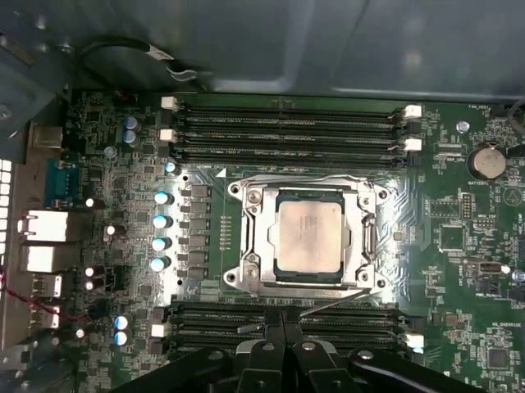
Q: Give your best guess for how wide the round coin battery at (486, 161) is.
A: 2.4 centimeters, roughly.
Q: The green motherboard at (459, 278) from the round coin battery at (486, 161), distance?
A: Straight line: 7.6 centimeters.
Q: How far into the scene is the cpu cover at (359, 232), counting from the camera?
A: Roughly 19.9 centimeters from the viewpoint.
